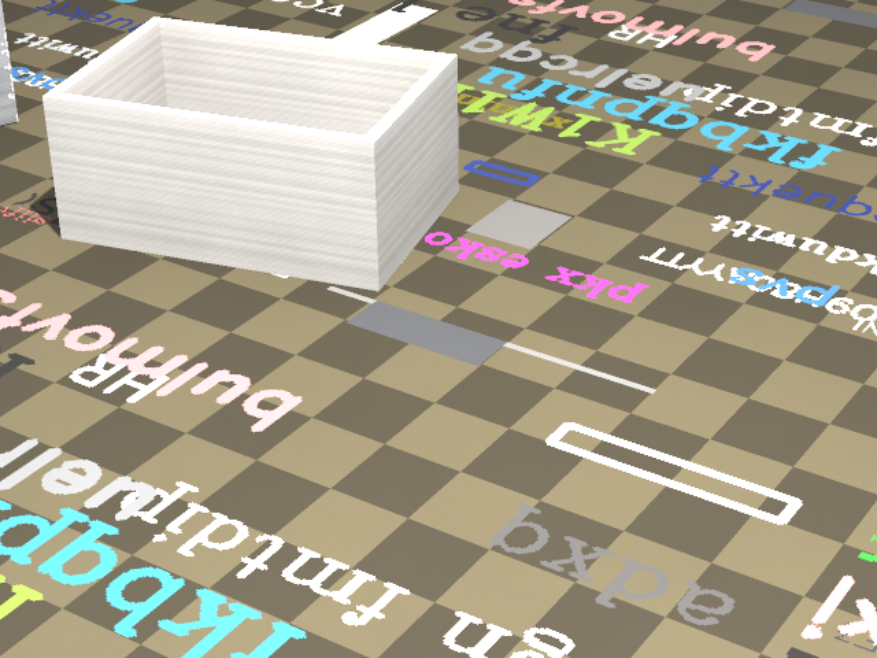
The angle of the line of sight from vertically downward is 60 degrees.
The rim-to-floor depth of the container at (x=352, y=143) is 4 cm.
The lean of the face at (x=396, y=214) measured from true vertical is 0 degrees.
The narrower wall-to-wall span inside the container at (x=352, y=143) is 6 cm.
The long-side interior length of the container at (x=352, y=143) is 9 cm.
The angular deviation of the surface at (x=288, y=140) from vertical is 0 degrees.
